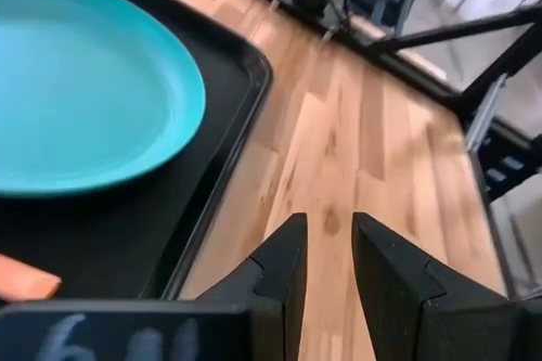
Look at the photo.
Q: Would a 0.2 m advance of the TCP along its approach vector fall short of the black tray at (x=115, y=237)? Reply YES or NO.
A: NO
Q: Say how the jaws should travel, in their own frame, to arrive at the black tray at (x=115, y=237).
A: 0.141 m to the left, 0.074 m down and 0.117 m forward
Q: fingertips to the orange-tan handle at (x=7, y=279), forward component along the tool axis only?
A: 0.062 m
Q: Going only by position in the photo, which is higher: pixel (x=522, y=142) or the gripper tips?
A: pixel (x=522, y=142)
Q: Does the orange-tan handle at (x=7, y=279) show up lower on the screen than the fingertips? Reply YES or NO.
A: YES
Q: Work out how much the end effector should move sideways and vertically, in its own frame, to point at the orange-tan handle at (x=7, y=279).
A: 0.172 m to the left and 0.067 m down
